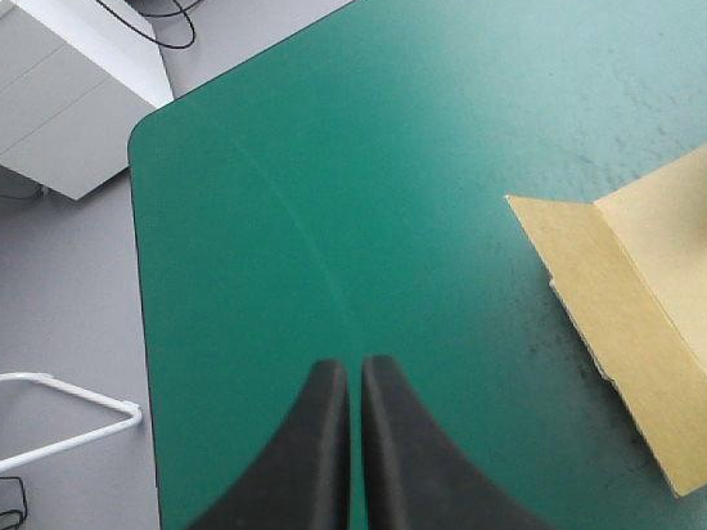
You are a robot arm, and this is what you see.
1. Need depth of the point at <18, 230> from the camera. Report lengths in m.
2.024 metres
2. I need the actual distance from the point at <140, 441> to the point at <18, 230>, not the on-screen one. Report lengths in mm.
907 millimetres
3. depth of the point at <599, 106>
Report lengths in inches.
17.9 inches
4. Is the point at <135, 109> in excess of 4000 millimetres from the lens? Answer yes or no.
No
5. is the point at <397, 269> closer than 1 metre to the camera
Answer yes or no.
Yes
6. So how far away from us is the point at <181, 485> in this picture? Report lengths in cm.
51.1 centimetres
